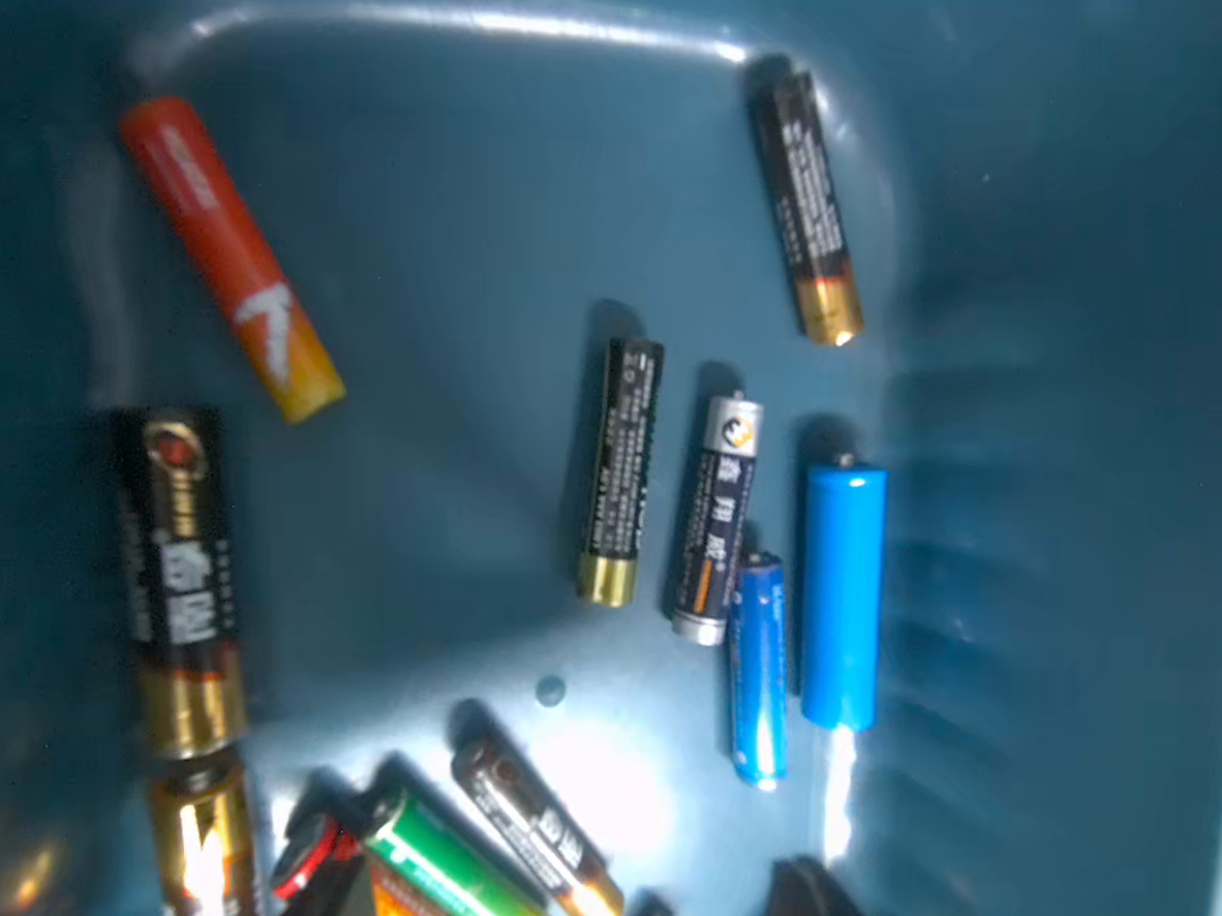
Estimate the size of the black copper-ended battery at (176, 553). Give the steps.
Physical size ≈ 4.9 cm
Endpoints: (162, 407), (196, 756)
Apparent size = √((196 − 162)² + (756 − 407)²) = 351 px
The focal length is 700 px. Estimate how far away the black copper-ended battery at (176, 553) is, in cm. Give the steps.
Depth = focal length × physical size / apparent size = 700 × 4.9 / 351 = 9.8 cm
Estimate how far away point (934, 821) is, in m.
0.137
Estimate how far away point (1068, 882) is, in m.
0.111
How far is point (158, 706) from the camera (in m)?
0.103
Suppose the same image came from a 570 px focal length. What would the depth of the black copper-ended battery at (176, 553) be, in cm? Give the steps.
Depth = focal length × physical size / apparent size = 570 × 4.9 / 351 = 8.0 cm
